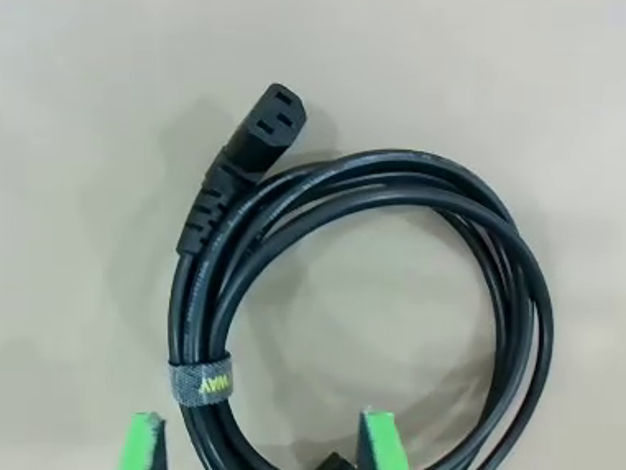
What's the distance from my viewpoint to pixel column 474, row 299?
Around 234 millimeters.
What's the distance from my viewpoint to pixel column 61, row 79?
Around 202 millimeters.
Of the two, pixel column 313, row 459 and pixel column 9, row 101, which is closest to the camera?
Pixel column 9, row 101.
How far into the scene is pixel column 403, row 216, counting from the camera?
Around 225 millimeters.
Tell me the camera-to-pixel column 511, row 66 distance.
Around 221 millimeters.
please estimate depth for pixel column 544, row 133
Around 227 millimeters.
